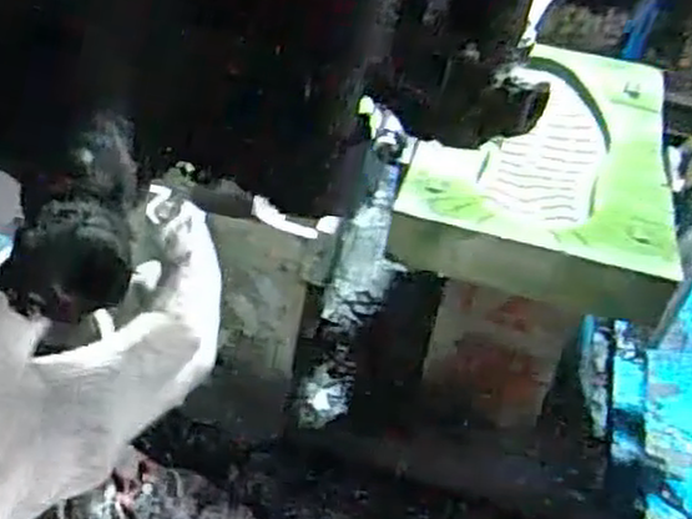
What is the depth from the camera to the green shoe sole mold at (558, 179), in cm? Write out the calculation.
Edges: (387, 243), (678, 243)
True size across the line of sight ≈ 21.4 cm
Apparent size = 678 − 387 = 291 px
Focal length ≈ 890 px
Distance from the camera = focal length × true size ÷ apparent size = 890 × 21.4 ÷ 291 = 65.5 cm
